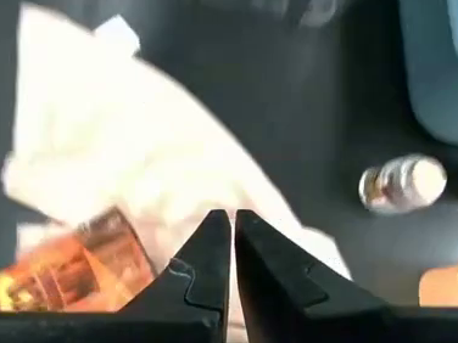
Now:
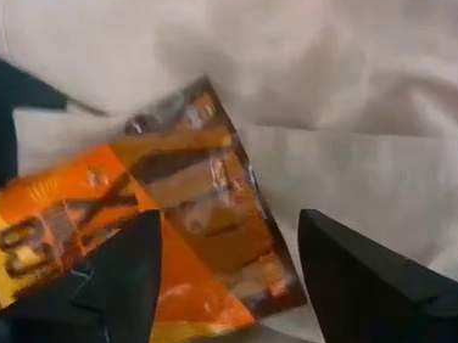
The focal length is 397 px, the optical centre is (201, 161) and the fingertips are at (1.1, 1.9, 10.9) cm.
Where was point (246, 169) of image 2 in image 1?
[140, 245]
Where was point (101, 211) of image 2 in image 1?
[67, 268]
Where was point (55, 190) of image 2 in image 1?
[42, 260]
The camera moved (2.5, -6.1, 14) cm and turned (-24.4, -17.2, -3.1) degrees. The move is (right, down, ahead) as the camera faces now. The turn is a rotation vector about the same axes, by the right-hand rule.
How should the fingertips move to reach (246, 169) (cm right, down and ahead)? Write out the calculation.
In image 1: (140, 245)
Lens distortion: small
Corrected for the turn = (140, 245) rotated by (24.4, 17.2, 3.1) degrees = (262, 72)
Shift in y = 72 - 169 = -97 px
Pixels from centre = 72 - 161 = -89 px
Depth = (focal length * move down - pixels from centre * move ahead) / shift = (397 * (-6.1) - (-89) * 14) / (-97) = (-2421.7 - (-1246)) / (-97) = -1175.7 / (-97) = 12.1 cm
Right of the camera = (x - centre x) * depth / focal length = (246 - 201) * 12.1 / 397 = 1.4 cm
Down from the camera = (y - centre y) * depth / focal length = (169 - 161) * 12.1 / 397 = 0.2 cm
Offset = (right, down, depth) - fingertips = (1.4, 0.2, 12.1) - (1.1, 1.9, 10.9) = (0.3, -1.7, 1.2) cm
If I closed now, would that point be between the fingertips? no
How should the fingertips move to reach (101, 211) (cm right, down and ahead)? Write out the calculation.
In image 1: (67, 268)
Lens distortion: small
Corrected for the turn = (67, 268) rotated by (24.4, 17.2, 3.1) degrees = (193, 90)
Shift in y = 90 - 211 = -121 px
Pixels from centre = 90 - 161 = -71 px
Depth = (focal length * move down - pixels from centre * move ahead) / shift = (397 * (-6.1) - (-71) * 14) / (-121) = (-2421.7 - (-994)) / (-121) = -1427.7 / (-121) = 11.8 cm
Right of the camera = (x - centre x) * depth / focal length = (101 - 201) * 11.8 / 397 = -3.0 cm
Down from the camera = (y - centre y) * depth / focal length = (211 - 161) * 11.8 / 397 = 1.5 cm
Offset = (right, down, depth) - fingertips = (-3.0, 1.5, 11.8) - (1.1, 1.9, 10.9) = (-4.1, -0.4, 0.9) cm
If I closed now, would that point be between the fingertips? maybe
